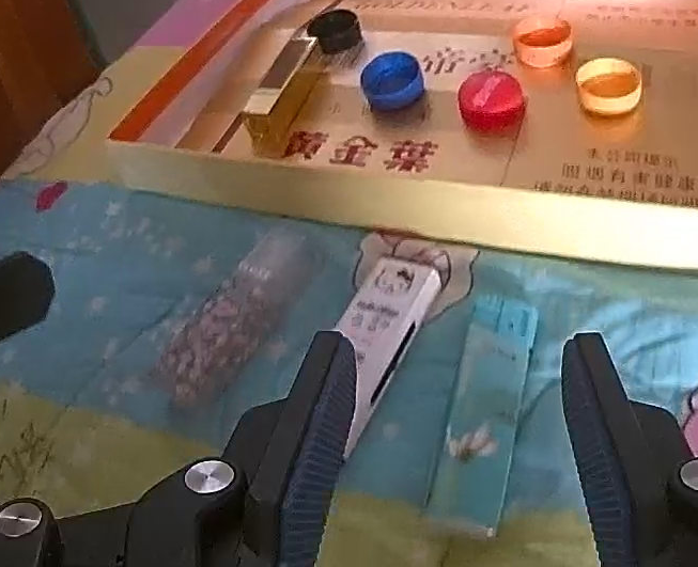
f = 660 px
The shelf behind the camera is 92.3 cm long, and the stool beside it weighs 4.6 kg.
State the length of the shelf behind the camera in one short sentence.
The shelf behind the camera is 92.3 cm long.
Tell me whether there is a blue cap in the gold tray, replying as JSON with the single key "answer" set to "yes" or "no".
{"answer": "yes"}
What depth would a depth sensor at the camera report for the shallow cardboard tray located at <445, 230>, in cm? Round it. Number only.
25
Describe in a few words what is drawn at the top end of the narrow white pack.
A cartoon cat face
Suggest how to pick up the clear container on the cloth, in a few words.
Grip gently across its sides
From this vantage point, how far off is the white pack located at <385, 324>, in cm? Round it. Number only.
23
